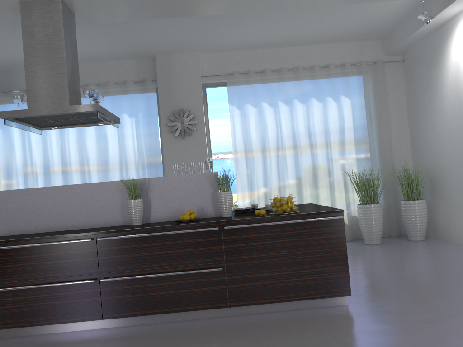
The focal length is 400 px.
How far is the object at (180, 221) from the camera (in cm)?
377.8
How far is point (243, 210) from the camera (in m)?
4.23
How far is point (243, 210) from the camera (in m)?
4.23
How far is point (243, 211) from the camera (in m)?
4.23
